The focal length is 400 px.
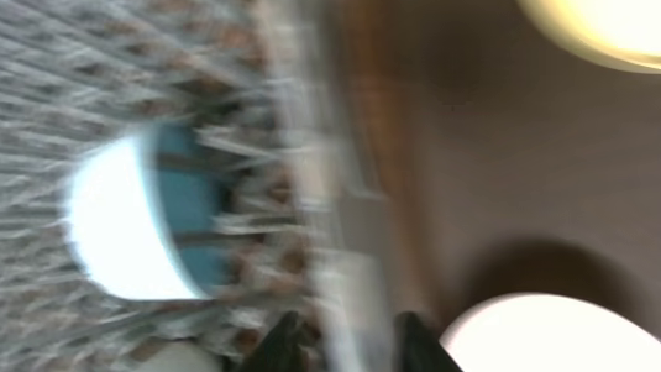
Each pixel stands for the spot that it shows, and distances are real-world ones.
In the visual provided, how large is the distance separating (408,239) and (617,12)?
18.8 centimetres

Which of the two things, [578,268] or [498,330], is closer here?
[498,330]

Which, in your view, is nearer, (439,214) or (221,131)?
(439,214)

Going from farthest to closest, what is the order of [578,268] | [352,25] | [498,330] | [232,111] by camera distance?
[232,111] > [352,25] > [578,268] > [498,330]

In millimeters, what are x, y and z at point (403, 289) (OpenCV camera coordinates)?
(49, 70, 268)

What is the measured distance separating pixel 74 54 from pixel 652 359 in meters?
0.492

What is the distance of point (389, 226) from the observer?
0.275 metres

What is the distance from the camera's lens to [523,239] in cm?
25.1

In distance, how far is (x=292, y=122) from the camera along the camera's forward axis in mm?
300

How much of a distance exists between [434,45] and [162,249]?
217 millimetres

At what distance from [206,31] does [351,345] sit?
27.2 centimetres

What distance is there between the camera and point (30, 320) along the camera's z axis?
390 millimetres

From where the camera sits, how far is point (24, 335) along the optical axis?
1.285 feet

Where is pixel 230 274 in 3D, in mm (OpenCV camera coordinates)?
(-79, 71, 320)

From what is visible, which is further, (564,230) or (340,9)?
(340,9)

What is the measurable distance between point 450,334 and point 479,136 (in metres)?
0.133

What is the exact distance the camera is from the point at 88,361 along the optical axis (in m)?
0.363

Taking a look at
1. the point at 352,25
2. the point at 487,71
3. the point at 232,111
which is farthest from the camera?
the point at 232,111

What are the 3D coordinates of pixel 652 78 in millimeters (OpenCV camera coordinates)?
(190, -63, 228)

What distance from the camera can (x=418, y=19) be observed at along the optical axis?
0.281 meters

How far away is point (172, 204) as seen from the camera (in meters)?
0.250

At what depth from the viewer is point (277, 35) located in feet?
1.011

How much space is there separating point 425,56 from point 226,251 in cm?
20.9
